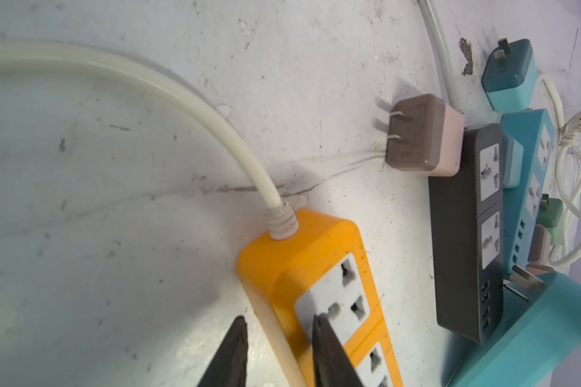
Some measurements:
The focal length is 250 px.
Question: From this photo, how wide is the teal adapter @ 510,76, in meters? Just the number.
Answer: 0.050

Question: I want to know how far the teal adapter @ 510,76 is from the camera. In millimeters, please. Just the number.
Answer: 211

